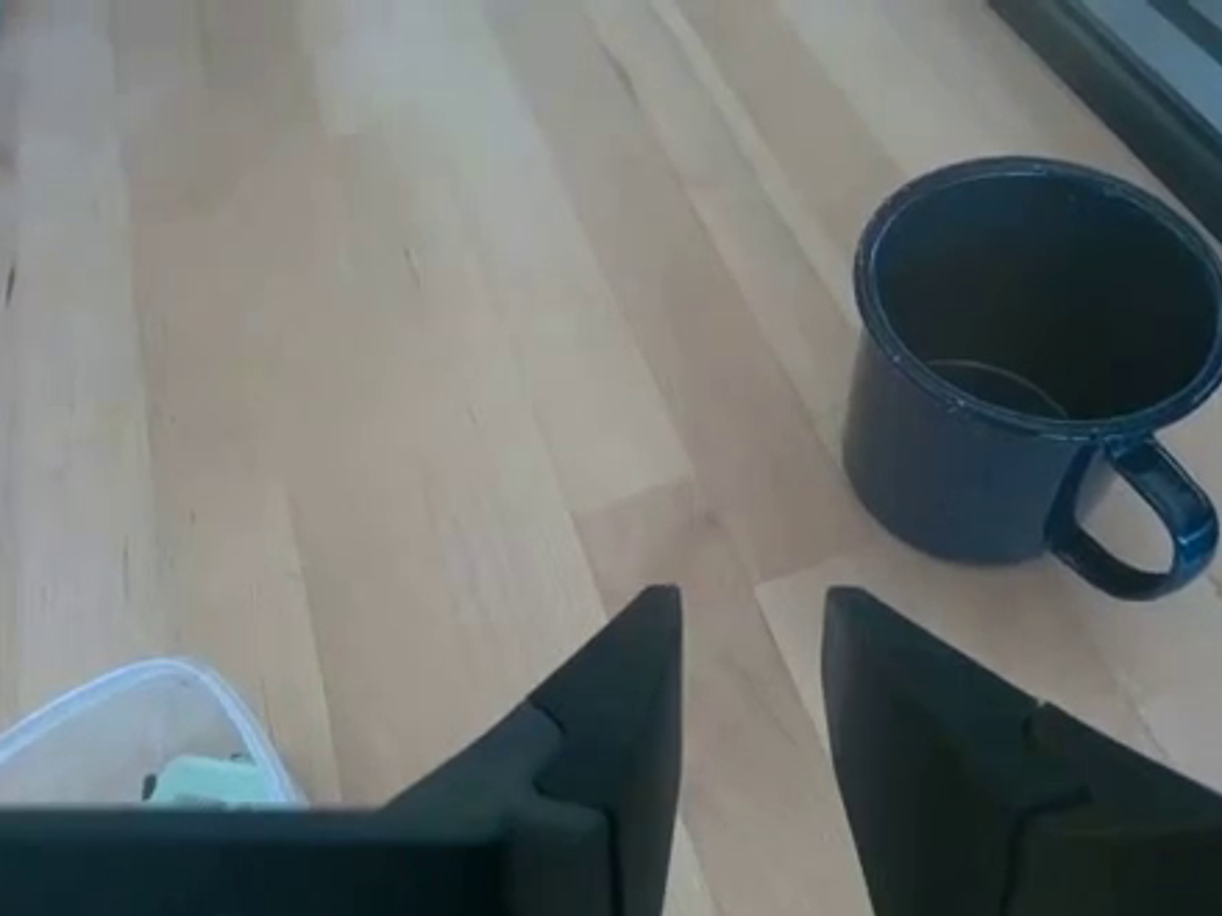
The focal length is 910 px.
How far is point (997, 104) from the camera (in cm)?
42.2
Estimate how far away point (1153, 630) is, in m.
0.290
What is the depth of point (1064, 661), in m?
0.287
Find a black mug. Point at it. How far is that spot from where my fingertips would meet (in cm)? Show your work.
Where the fingertips would meet: pixel (757, 655), depth ≈ 10.9 cm
Black mug: pixel (1045, 293), depth ≈ 29.8 cm
Ahead = object depth - fingertip depth = 29.8 - 10.9 = 18.9 cm
Right of the fingertips ≈ 11.4 cm
Down from the fingertips ≈ -8.8 cm
Distance = √(ahead² + right² + down²) = √(18.9² + 11.4² + (-8.8)²) = 23.8 cm
